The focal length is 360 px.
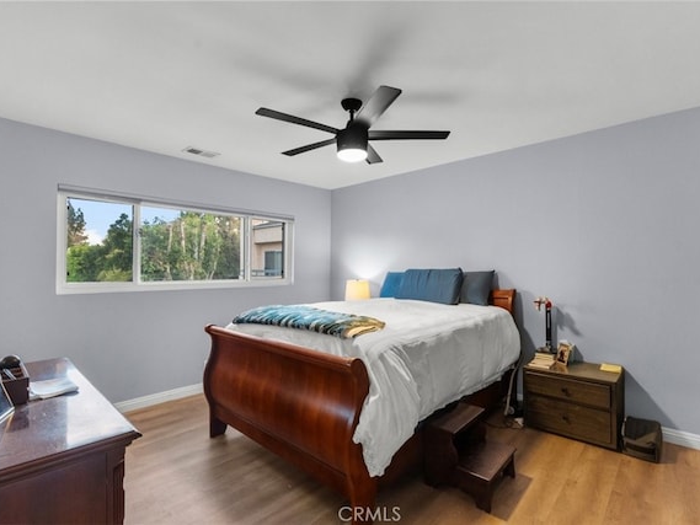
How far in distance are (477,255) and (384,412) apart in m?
2.31

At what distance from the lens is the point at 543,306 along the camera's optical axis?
9.99 feet

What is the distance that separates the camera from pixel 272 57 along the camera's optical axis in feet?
6.19

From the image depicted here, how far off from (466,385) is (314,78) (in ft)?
6.93

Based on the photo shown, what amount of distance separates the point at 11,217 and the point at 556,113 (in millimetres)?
4009

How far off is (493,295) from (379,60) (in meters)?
2.27

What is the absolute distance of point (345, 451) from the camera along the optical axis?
1.64 metres

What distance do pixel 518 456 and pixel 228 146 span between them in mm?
3321

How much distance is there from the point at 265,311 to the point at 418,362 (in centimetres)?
116

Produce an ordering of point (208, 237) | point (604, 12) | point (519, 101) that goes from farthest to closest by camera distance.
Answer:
point (208, 237)
point (519, 101)
point (604, 12)

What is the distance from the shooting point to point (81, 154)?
118 inches

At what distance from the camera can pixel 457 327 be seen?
2.33m

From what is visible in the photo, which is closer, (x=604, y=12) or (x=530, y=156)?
(x=604, y=12)

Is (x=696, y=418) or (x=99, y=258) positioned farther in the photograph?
(x=99, y=258)

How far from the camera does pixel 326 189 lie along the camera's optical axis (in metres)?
4.95

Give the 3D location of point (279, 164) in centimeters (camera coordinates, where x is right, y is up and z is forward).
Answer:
(-73, 102, 375)

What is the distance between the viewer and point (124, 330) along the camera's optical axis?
320 cm

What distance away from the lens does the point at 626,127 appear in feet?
8.69

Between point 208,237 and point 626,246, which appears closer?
point 626,246

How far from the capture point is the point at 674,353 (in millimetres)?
2451

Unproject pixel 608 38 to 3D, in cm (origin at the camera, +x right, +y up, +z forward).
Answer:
(123, 107, 167)

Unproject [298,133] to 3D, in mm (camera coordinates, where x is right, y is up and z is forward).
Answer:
(-413, 1043, 2906)

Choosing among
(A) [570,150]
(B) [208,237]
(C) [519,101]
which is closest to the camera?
(C) [519,101]
